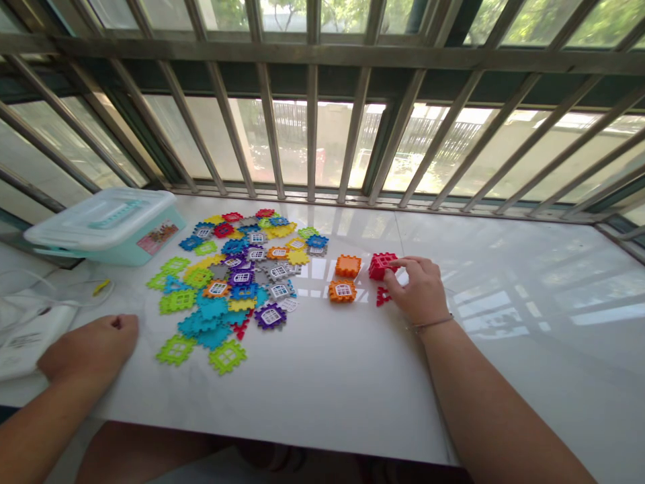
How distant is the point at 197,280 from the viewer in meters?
0.44

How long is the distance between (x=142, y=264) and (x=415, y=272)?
1.973 feet

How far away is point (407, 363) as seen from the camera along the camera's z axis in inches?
13.64

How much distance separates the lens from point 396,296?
37.6 centimetres

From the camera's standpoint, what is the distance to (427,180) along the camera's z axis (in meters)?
4.61

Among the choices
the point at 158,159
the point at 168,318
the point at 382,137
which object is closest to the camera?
the point at 168,318

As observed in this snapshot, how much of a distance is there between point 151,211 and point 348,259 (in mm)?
458

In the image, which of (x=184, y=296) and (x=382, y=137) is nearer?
(x=184, y=296)

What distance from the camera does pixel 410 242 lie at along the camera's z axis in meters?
0.84

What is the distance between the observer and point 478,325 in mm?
1349

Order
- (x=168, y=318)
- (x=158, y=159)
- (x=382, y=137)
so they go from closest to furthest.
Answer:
1. (x=168, y=318)
2. (x=382, y=137)
3. (x=158, y=159)

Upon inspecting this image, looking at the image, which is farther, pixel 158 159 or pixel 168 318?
pixel 158 159

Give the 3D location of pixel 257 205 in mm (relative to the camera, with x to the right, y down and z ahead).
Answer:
(-221, -161, 706)

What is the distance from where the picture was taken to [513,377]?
1154mm

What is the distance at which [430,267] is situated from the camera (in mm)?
384

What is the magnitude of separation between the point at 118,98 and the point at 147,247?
50.0 cm

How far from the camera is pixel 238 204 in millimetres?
709

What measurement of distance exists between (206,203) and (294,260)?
0.46m

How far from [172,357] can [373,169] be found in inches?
28.97

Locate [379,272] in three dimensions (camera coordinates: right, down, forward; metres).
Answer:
(0.125, 0.089, 0.456)

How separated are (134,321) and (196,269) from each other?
0.16m

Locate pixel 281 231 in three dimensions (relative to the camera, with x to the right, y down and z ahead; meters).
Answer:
(-0.114, -0.036, 0.577)
